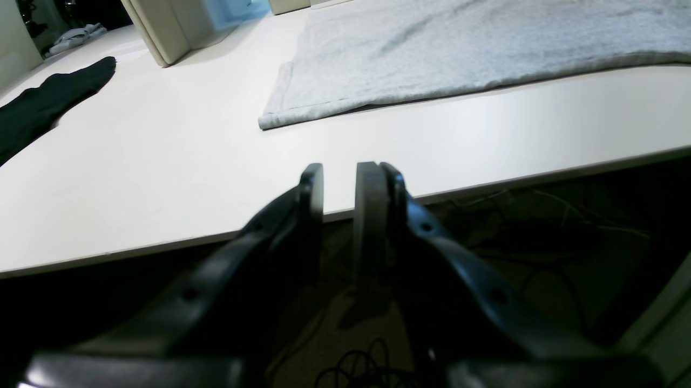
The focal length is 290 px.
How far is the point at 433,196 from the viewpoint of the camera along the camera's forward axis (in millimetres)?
185

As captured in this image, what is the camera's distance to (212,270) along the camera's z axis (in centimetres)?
6.7

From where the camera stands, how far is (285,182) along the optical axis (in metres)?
0.223

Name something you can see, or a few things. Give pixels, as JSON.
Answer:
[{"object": "T-shirt", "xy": [459, 48]}, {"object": "beige bin", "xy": [162, 27]}, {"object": "black cloth", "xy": [42, 103]}]

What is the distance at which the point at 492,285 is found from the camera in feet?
0.213

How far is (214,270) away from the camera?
67 mm

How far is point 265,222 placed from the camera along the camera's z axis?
0.085m
